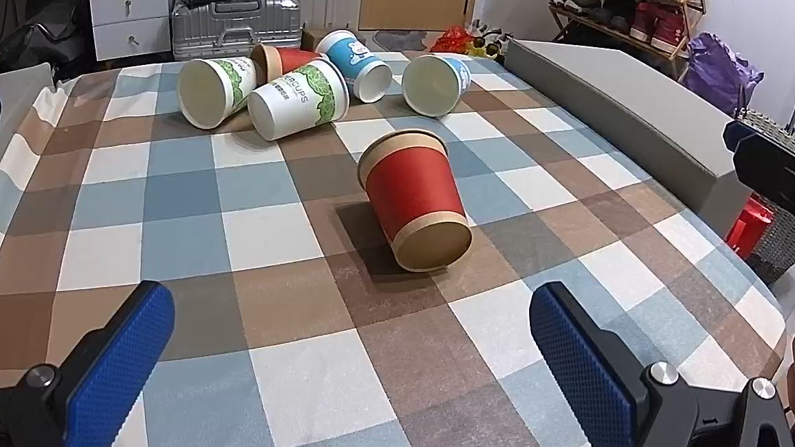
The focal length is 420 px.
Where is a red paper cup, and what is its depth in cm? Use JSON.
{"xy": [415, 197], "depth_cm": 26.5}
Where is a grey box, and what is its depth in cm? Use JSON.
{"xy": [625, 111], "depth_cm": 46.1}
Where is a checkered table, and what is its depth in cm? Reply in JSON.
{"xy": [215, 220], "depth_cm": 30.4}
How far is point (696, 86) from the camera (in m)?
1.012
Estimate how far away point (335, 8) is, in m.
1.705
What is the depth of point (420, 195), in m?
0.265
